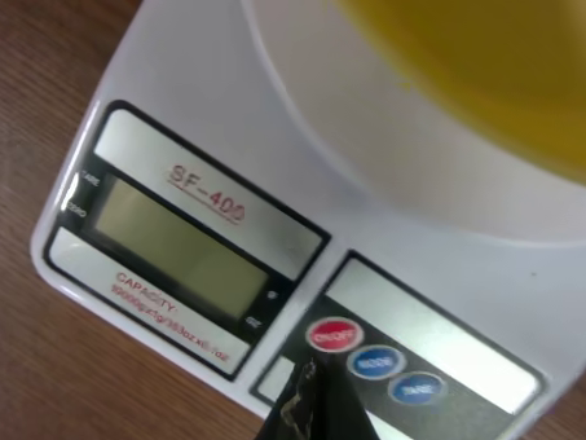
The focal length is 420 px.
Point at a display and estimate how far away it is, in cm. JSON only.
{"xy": [136, 221], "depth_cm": 11.9}
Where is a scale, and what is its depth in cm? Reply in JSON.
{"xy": [230, 247], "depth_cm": 11.7}
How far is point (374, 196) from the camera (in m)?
0.101
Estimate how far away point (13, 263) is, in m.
0.141
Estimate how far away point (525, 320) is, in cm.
11.4
